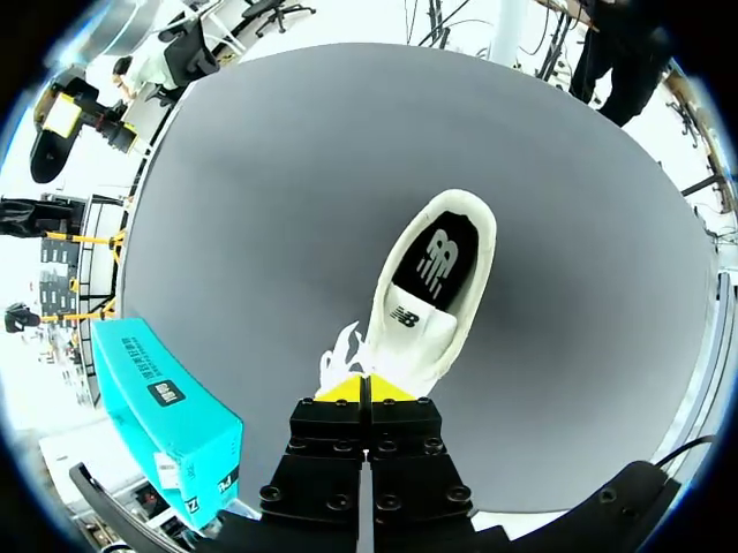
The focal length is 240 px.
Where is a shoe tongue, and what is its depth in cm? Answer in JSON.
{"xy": [419, 331], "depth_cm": 15.9}
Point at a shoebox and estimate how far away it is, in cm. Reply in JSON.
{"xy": [205, 454], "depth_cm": 22.3}
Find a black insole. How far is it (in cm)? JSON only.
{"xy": [434, 270], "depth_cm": 21.8}
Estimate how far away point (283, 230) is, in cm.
29.9
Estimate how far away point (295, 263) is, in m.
0.293
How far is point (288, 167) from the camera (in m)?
0.301
